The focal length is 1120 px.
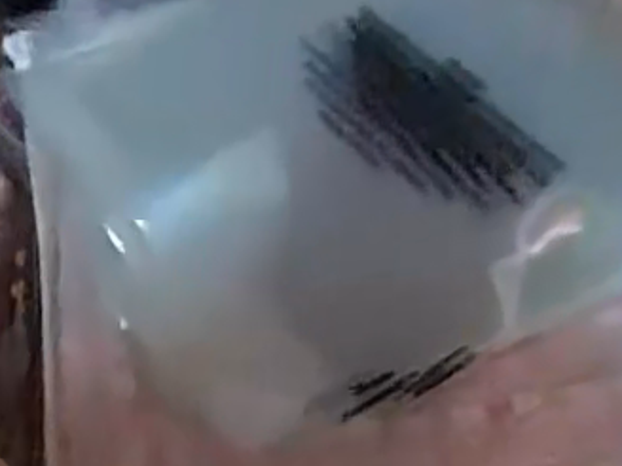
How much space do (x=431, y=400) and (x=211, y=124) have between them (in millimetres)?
153

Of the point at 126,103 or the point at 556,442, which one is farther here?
the point at 126,103

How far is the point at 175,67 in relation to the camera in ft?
1.517

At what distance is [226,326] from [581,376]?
0.120 metres

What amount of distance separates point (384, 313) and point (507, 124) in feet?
0.320

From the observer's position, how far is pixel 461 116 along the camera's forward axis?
0.426 metres

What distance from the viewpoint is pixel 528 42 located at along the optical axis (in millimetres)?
440

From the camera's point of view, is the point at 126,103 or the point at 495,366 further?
the point at 126,103

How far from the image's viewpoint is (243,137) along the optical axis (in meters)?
0.437

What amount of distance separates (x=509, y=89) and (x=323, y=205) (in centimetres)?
8.8

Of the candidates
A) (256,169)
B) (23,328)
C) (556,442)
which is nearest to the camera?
(556,442)

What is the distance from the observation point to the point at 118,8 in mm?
495

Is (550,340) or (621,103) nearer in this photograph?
(550,340)

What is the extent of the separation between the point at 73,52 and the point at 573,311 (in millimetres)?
232

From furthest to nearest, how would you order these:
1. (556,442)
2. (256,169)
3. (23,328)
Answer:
(256,169), (23,328), (556,442)

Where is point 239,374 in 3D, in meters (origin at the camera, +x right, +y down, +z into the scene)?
(-0.024, 0.047, 0.369)

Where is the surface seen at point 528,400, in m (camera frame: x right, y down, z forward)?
(0.070, 0.054, 0.359)

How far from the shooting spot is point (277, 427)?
0.355 metres

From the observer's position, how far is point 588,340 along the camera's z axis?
37.6 centimetres

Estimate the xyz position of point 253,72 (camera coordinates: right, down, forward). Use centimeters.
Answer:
(-2.3, -6.4, 45.3)

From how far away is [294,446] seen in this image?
35.0 cm

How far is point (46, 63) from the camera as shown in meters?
0.465

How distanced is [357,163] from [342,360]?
8.5 cm
